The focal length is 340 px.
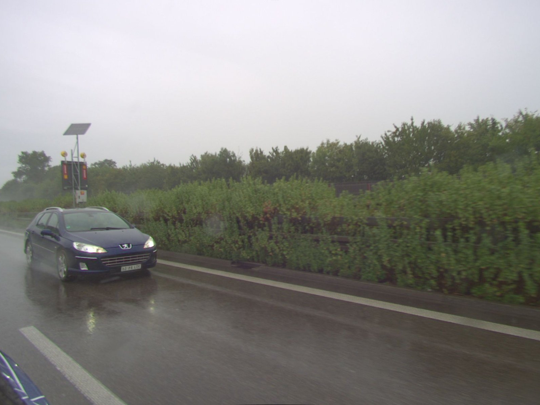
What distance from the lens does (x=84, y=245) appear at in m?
8.33

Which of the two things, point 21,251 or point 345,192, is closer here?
point 345,192

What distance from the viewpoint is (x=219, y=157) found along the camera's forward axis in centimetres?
4209

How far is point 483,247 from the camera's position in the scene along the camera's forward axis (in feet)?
16.7

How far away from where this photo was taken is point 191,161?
172 feet

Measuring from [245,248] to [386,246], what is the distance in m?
3.78

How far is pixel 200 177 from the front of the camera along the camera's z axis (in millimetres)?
48148

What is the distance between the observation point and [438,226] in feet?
19.3

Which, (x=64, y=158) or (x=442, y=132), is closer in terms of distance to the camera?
(x=64, y=158)

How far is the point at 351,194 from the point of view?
307 inches

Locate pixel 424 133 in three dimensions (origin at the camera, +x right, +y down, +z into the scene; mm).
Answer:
(12958, -5652, 27994)

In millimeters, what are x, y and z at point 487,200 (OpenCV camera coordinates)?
(3397, -34, 5188)

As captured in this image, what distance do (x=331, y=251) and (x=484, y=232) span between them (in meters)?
2.79

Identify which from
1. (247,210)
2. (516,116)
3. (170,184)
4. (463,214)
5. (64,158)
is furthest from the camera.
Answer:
(170,184)

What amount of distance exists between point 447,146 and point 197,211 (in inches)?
945

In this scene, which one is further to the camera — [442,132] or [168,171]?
[168,171]

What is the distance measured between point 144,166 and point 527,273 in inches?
2771

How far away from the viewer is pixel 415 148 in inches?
1135

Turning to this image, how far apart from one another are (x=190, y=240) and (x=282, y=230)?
3.40m

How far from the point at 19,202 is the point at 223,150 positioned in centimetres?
2161

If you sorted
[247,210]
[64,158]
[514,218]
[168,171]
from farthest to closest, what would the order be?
[168,171]
[64,158]
[247,210]
[514,218]

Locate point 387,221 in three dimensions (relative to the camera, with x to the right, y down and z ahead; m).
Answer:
(2.27, 0.36, 6.44)

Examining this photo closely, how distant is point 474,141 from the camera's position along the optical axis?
28.7 metres
